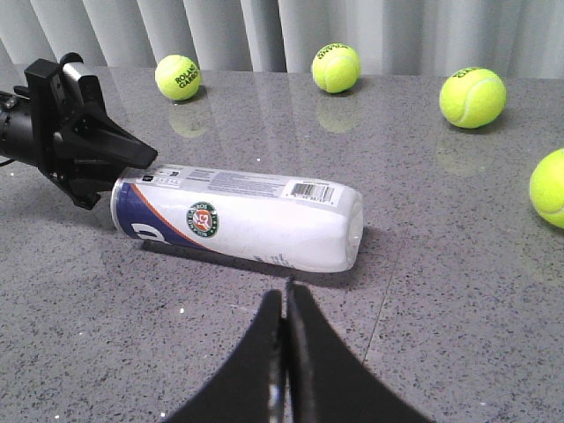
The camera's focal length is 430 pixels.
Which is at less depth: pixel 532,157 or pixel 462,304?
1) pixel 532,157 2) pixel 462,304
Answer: 2)
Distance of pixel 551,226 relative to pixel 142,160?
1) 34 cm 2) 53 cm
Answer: 1)
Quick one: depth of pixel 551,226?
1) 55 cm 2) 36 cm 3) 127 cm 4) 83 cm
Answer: 2)
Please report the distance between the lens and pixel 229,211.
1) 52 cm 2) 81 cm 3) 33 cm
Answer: 3)
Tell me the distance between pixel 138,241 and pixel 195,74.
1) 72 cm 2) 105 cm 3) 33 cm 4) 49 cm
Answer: 3)
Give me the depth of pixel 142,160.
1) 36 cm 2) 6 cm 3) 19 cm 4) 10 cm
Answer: 1)
